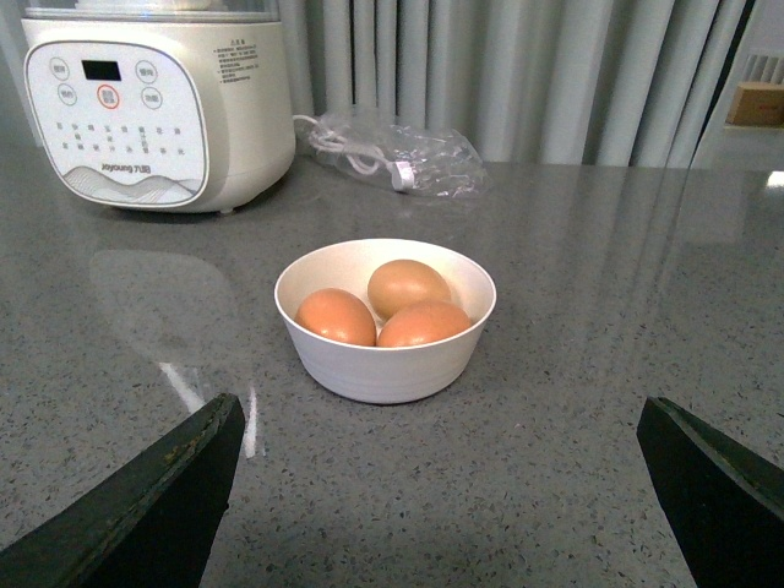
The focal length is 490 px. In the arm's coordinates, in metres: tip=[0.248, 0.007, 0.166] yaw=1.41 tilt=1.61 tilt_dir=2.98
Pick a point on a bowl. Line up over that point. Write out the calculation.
Bowl: at (365, 374)
Spot straight below the gripper: below the image
Gap right in the image ≈ -0.023 m
Gap up in the image ≈ 0.111 m
Image right, in the arm's axes = (cos(yaw), sin(yaw)) = (cos(1.41), sin(1.41)) = (0.160, 0.987)
Image up, in the arm's axes = (-sin(yaw), cos(yaw)) = (-0.987, 0.160)
Move = gap right * image right + gap up * image up = -0.023 * (0.160, 0.987) + 0.111 * (-0.987, 0.160) = (-0.113, -0.005) m
New position = tip + move = (0.248, 0.007) + (-0.113, -0.005) = (0.135, 0.002) m
Distance to move = sqrt((-0.113)^2 + (-0.005)^2) = 0.113 m
Lined up already (within 0.02 m)? 0.113 >= 0.02, so no
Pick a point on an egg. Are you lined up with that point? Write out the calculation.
Egg: at (331, 312)
Spot straight below the gripper: below the image
Gap right in the image ≈ -0.041 m
Gap up in the image ≈ 0.142 m
Image right, in the arm's axes = (cos(yaw), sin(yaw)) = (cos(1.41), sin(1.41)) = (0.160, 0.987)
Image up, in the arm's axes = (-sin(yaw), cos(yaw)) = (-0.987, 0.160)
Move = gap right * image right + gap up * image up = -0.041 * (0.160, 0.987) + 0.142 * (-0.987, 0.160) = (-0.147, -0.018) m
New position = tip + move = (0.248, 0.007) + (-0.147, -0.018) = (0.101, -0.011) m
Distance to move = sqrt((-0.147)^2 + (-0.018)^2) = 0.148 m
Lined up (within 0.02 m)? 0.148 >= 0.02, so no
